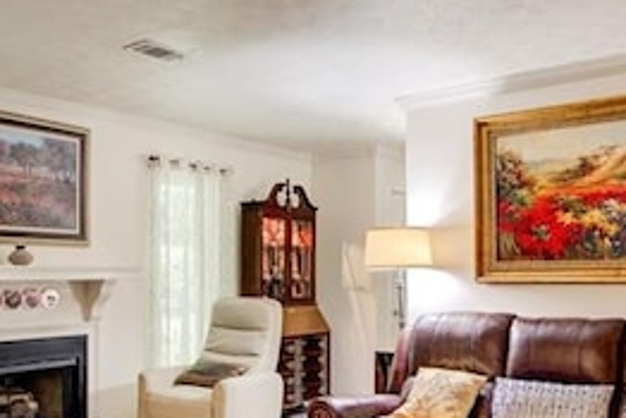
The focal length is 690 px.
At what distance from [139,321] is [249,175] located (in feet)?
5.37

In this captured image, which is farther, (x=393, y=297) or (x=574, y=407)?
(x=393, y=297)

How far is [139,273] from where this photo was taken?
481 centimetres

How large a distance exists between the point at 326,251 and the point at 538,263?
111 inches

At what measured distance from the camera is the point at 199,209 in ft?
18.2

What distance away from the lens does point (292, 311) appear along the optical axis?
581 centimetres

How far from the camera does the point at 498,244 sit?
13.5 feet

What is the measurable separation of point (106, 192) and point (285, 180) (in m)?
1.86

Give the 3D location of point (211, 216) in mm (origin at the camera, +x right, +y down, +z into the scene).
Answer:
(-806, 78, 5607)

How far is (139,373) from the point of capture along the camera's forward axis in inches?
187

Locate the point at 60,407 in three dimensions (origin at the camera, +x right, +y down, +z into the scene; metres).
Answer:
(-1.67, 1.34, 4.58)

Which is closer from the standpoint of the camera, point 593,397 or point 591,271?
point 593,397

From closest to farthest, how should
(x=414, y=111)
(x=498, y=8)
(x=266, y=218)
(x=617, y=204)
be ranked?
(x=498, y=8)
(x=617, y=204)
(x=414, y=111)
(x=266, y=218)

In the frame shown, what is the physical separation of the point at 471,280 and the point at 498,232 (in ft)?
1.11

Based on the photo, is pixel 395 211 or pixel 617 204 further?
pixel 395 211

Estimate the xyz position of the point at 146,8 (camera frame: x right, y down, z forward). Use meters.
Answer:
(-0.70, -0.84, 3.05)

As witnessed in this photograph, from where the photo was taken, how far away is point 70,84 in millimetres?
4305

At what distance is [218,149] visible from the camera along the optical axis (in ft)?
18.9

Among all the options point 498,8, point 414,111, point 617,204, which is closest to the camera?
point 498,8

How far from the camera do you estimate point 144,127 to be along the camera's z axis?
17.0 ft

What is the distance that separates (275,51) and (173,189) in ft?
6.84

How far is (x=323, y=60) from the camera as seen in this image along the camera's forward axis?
3746 millimetres

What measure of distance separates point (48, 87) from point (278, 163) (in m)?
2.36
